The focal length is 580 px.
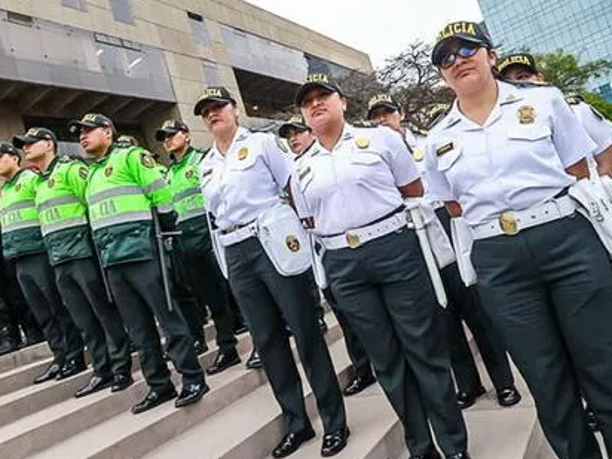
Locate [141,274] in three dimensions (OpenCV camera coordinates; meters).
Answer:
(-0.99, 0.27, 3.44)

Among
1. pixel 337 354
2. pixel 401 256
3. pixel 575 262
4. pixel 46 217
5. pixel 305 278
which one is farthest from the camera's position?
pixel 337 354

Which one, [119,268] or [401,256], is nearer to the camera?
[401,256]

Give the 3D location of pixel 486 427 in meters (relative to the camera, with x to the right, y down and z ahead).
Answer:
(0.90, 1.00, 3.04)

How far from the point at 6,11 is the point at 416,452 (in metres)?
16.4

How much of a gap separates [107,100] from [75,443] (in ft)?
53.6

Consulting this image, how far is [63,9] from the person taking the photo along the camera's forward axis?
658 inches

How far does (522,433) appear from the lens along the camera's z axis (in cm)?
286

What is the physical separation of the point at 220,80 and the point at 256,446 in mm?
21404

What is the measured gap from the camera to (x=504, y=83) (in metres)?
2.27

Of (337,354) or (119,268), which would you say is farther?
(337,354)

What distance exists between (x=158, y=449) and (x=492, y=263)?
77.0 inches

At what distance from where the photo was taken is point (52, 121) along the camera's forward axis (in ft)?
56.7

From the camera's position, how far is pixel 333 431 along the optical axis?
289 cm

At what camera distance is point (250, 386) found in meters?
3.83

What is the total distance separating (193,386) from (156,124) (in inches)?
687

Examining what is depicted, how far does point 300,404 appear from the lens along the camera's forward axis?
10.0 ft

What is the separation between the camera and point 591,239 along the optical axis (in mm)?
2070

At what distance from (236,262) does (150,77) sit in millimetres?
17294

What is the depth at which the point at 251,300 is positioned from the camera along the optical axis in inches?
118

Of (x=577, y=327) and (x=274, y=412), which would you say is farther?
(x=274, y=412)

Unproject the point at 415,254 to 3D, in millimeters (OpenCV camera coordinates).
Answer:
(462, 109, 2568)

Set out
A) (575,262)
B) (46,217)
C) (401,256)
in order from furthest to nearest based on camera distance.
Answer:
(46,217) > (401,256) > (575,262)
